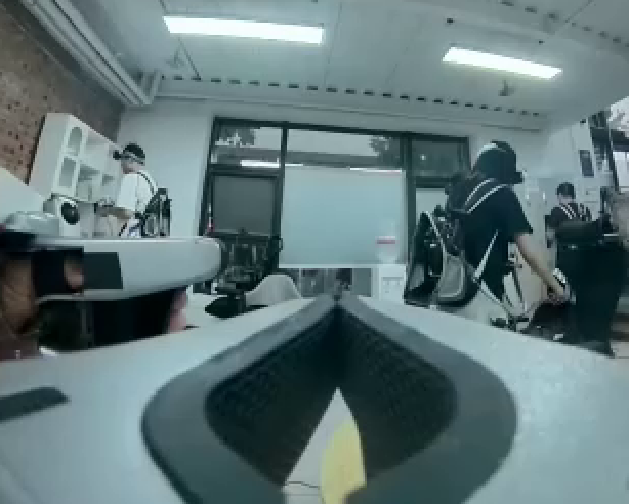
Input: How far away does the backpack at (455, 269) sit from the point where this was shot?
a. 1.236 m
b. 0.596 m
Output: a
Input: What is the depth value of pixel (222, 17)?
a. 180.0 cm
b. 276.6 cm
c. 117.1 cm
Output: a
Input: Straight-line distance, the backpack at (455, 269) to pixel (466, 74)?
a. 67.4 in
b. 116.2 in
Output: b
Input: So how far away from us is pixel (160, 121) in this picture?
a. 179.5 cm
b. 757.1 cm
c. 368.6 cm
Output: c
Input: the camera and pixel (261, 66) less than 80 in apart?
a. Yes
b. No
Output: b
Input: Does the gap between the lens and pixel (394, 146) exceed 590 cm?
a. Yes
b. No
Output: b
